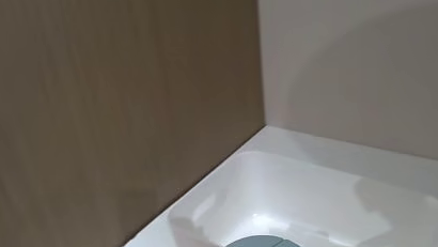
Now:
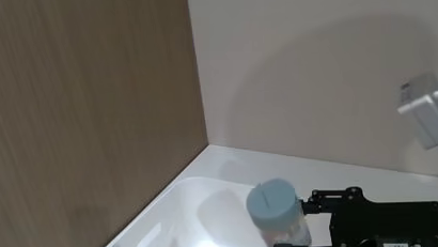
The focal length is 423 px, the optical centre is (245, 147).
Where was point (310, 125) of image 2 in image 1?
[369, 112]
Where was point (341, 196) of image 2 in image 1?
moved
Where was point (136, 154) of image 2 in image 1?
[198, 127]
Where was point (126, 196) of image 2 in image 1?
[186, 165]
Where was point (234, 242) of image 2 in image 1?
[286, 217]
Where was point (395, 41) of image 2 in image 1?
out of view
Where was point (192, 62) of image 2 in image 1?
[257, 42]
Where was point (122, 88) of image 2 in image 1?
[190, 62]
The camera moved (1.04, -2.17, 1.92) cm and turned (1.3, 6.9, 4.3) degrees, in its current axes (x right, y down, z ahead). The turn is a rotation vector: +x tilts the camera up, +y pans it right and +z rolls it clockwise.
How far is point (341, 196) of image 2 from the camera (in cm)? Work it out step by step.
Match in image 1: it moved, so can't triangulate
Depth ~ 42.6 cm
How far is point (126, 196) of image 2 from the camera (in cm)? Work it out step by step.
Match in image 1: (186, 165)
Lens distortion: small
Without the rotation = (186, 165) rotated by (-1.3, -6.9, -4.3) degrees = (135, 182)
Shift in y = 182 - 196 = -14 px
Pixels from centre = 182 - 147 = 35 px
Depth = (focal length * move down - pixels from centre * move ahead) / shift = (423 * (-2.17) - 35 * 1.92) / (-14) = (-917.91 - 67.2) / (-14) = -985.11 / (-14) = 70.4 cm
